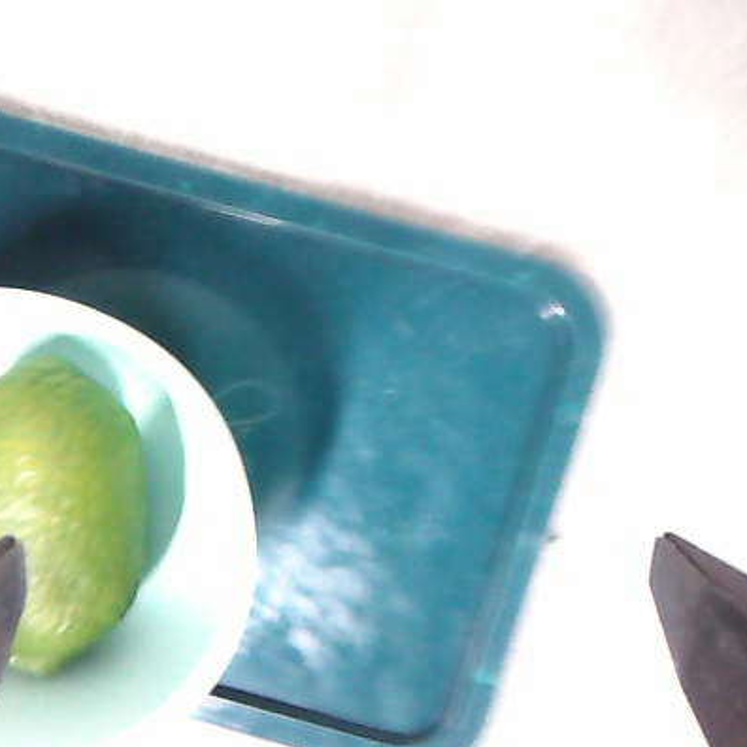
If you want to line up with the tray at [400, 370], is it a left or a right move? right
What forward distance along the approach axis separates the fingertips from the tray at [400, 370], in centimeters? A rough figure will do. 13
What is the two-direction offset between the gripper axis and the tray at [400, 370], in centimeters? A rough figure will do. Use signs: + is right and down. (2, 2)
